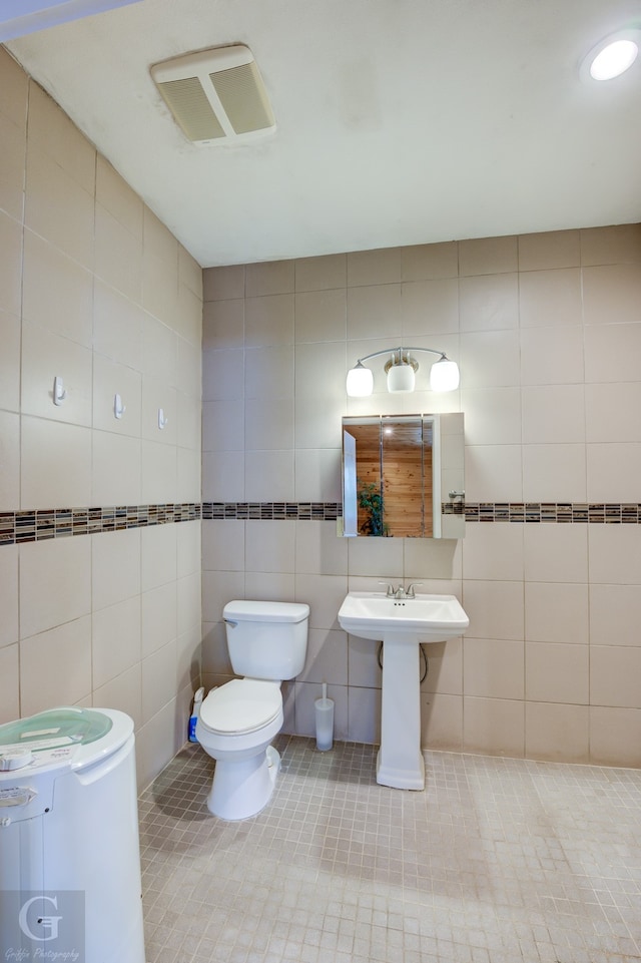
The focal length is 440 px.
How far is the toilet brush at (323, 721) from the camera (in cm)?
215.2
